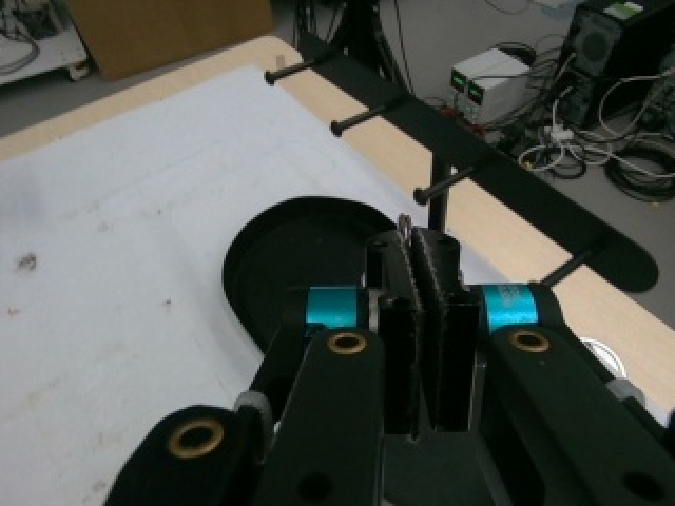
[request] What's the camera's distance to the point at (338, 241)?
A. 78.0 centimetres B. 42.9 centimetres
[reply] B
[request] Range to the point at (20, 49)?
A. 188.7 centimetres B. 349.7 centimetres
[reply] A
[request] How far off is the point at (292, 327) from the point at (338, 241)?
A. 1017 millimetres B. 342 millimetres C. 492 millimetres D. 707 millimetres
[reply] B
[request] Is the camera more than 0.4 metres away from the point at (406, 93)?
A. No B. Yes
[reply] A
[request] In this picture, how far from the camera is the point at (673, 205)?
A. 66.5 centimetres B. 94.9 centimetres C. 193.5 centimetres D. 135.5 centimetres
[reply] D
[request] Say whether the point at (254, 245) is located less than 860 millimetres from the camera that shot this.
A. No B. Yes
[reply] B
